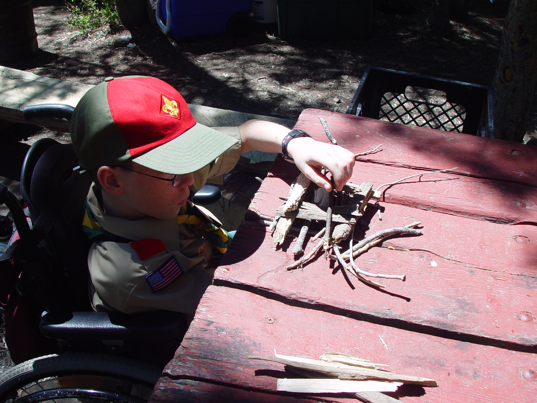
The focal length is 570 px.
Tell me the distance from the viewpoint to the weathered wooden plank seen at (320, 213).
Approximately 35.7 in
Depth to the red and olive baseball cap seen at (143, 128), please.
Approximately 35.2 in
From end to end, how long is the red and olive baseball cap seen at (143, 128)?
Approximately 10.0 in
